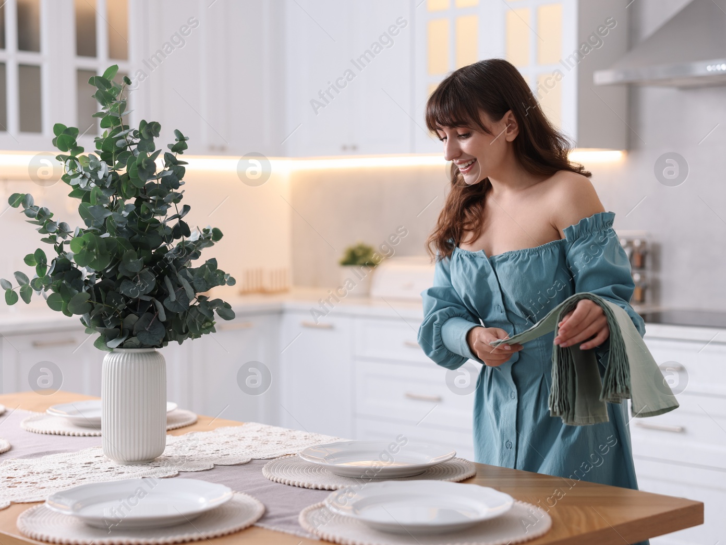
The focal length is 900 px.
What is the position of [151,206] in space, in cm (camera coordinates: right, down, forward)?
(-34, -11, 146)

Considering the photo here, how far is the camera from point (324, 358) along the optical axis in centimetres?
386

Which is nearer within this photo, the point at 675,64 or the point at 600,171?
the point at 675,64

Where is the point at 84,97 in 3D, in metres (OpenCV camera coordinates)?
(-1.13, -0.71, 3.62)

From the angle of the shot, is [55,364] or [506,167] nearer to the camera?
[506,167]

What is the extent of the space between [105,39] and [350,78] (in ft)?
3.46

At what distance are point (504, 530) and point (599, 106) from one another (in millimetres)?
2606

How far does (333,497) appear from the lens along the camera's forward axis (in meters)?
1.16

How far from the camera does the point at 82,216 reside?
140cm

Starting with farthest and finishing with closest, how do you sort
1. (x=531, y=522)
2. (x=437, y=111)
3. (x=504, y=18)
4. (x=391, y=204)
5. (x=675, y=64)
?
(x=391, y=204) → (x=504, y=18) → (x=675, y=64) → (x=437, y=111) → (x=531, y=522)

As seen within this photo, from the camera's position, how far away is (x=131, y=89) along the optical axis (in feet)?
12.2

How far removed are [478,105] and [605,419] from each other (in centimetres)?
64

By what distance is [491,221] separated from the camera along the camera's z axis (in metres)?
1.83

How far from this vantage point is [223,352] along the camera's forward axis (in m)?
3.86

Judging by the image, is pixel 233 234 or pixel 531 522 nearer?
pixel 531 522

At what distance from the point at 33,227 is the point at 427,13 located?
1.90m

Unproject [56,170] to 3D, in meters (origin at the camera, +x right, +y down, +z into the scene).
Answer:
(-1.28, -0.42, 3.73)

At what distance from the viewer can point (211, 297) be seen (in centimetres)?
400

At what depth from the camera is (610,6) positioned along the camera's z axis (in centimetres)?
344

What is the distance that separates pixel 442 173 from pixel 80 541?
316 cm

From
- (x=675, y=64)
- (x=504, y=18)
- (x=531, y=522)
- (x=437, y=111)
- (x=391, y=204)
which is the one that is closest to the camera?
(x=531, y=522)

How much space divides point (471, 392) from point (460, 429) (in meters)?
0.15

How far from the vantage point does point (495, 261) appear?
176 cm
